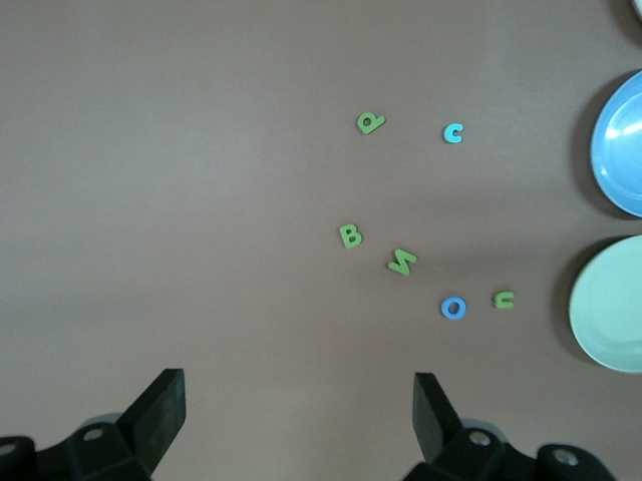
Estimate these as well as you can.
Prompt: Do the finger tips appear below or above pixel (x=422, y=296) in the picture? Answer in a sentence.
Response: The finger tips appear below pixel (x=422, y=296) in the picture.

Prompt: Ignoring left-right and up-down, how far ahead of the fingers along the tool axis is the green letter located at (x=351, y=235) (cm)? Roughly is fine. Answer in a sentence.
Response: The approach-axis offset between the TCP and the green letter located at (x=351, y=235) is 38 centimetres.

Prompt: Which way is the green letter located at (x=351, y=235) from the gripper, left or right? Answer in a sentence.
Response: The green letter located at (x=351, y=235) lies to the gripper's right.

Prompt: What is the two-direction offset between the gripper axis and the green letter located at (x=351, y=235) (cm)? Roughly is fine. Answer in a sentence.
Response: It's 5 centimetres right and 4 centimetres up in the gripper's frame.

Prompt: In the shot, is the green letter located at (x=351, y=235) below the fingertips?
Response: No.

